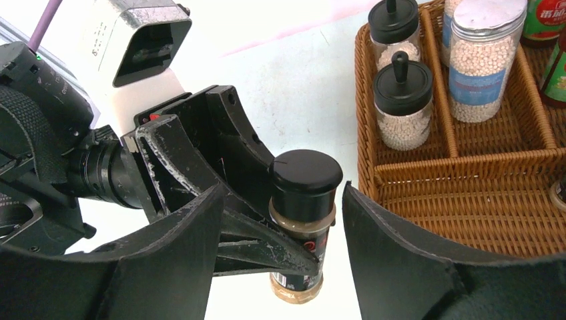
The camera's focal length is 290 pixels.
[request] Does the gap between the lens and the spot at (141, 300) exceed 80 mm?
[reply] No
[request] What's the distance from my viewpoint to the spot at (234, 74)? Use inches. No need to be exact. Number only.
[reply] 26
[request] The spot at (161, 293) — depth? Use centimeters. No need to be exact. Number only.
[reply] 7
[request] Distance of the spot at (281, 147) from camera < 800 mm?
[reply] Yes
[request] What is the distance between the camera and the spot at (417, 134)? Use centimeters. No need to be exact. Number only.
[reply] 36
